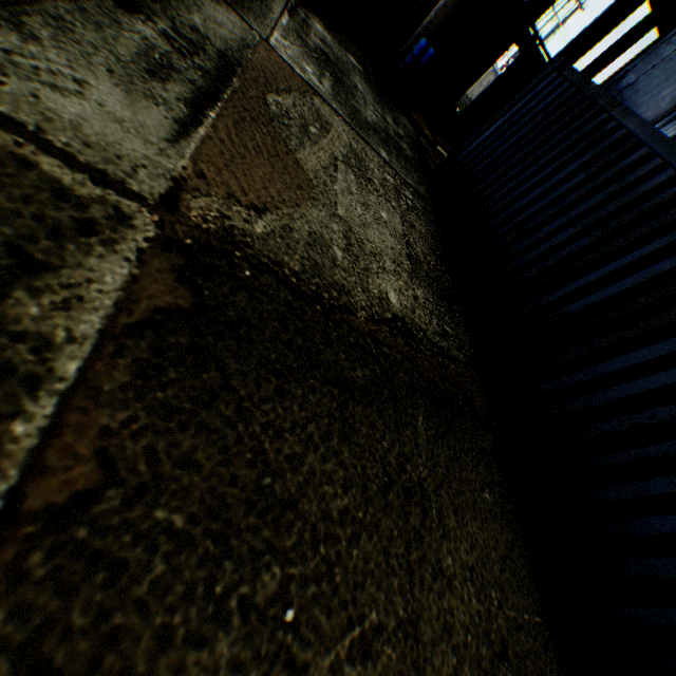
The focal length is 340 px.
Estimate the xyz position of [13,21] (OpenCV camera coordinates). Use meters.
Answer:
(-2.07, -2.02, 2.15)

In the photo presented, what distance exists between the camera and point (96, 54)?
8.26ft

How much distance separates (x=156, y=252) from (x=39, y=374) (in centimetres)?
95

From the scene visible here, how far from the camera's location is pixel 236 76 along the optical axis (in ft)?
12.6

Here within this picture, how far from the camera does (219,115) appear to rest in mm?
3236

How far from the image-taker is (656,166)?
13.9 feet

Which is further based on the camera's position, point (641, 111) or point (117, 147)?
point (641, 111)

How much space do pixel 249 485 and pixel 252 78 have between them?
457cm

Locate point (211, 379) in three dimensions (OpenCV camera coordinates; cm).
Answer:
(-73, 24, 194)

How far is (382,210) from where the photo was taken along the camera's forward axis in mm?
4969

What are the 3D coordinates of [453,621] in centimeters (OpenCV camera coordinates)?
(79, 195, 232)

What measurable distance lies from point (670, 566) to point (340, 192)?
15.8 feet

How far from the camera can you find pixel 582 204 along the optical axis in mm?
4793

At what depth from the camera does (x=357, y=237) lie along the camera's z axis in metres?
4.02

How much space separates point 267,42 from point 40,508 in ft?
20.3

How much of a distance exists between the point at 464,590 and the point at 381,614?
2.99ft

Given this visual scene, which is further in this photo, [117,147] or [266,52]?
[266,52]

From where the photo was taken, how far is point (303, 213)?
345 cm

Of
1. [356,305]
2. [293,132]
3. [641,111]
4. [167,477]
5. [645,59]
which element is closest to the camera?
[167,477]

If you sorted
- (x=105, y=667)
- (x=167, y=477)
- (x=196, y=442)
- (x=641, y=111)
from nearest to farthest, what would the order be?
(x=105, y=667), (x=167, y=477), (x=196, y=442), (x=641, y=111)

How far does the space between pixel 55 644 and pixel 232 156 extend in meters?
3.31

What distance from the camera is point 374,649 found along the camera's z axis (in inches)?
73.1

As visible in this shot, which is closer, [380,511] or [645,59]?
[380,511]
